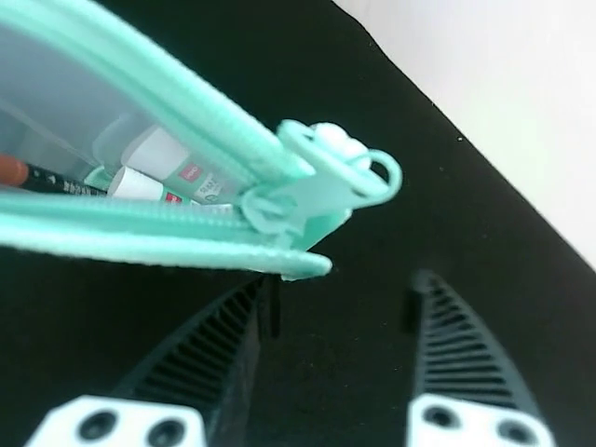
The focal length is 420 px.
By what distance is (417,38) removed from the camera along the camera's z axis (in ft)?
1.288

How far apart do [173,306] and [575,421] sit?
312 millimetres

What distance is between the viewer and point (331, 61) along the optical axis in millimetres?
384

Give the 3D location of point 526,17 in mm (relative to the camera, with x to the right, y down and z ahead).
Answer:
(167, -158, 322)

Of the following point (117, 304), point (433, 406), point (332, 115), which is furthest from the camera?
point (332, 115)

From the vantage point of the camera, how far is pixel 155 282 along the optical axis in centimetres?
27.3

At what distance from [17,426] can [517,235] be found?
1.272 feet

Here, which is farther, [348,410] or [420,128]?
[420,128]

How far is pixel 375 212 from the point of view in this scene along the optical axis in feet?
1.110

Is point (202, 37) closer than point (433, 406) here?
No

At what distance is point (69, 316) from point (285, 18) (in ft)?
0.996

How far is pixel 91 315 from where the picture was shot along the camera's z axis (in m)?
0.257

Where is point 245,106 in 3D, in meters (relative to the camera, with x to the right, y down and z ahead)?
(-0.051, -0.094, 0.339)

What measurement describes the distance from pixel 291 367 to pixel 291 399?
0.064 ft

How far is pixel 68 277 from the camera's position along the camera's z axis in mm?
261

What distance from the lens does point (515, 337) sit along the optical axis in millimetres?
333

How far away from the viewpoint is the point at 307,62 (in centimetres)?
37.6

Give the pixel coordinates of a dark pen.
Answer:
(37, 177)
